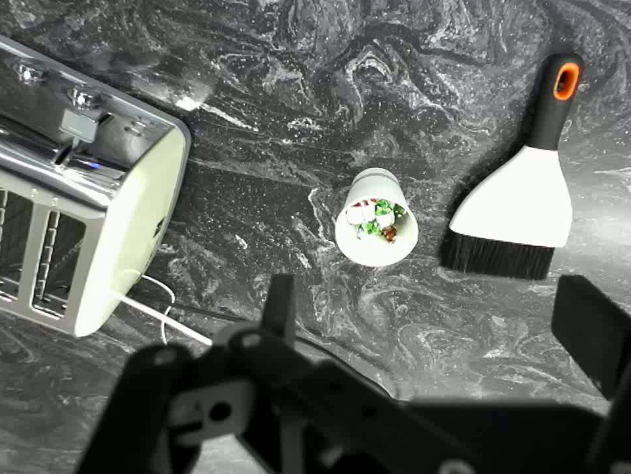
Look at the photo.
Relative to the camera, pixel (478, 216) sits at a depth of 603 mm.
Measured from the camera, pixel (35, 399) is 877 mm away.
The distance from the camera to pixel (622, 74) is 518 mm.
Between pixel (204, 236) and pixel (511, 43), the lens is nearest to pixel (511, 43).
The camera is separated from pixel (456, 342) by 727 mm.
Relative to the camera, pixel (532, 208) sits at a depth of 587 mm.
